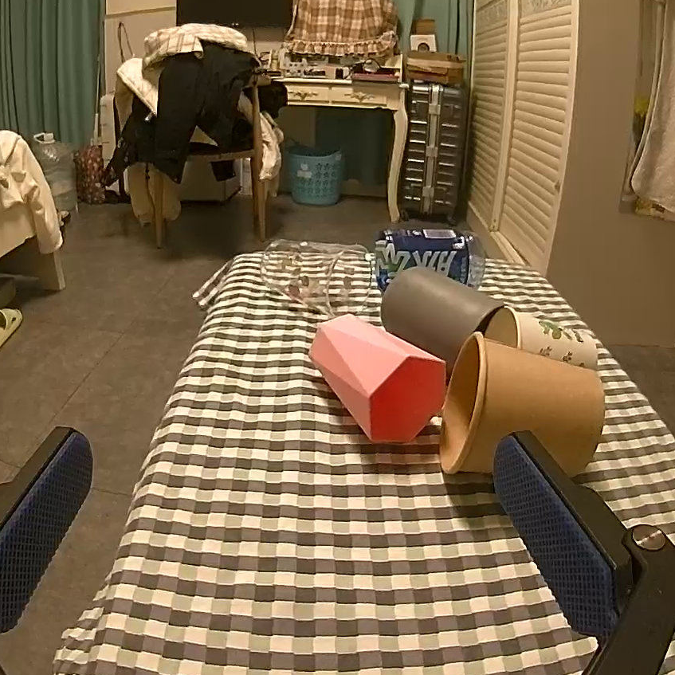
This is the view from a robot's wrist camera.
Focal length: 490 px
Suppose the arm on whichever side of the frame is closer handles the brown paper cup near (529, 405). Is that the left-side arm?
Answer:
No
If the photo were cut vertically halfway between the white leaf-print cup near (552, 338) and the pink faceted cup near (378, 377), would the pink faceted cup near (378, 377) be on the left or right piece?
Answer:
Left
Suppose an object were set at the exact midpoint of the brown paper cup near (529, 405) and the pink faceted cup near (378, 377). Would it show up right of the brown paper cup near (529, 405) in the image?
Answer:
No
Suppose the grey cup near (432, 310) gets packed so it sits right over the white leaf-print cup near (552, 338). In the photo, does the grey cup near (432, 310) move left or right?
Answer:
Right
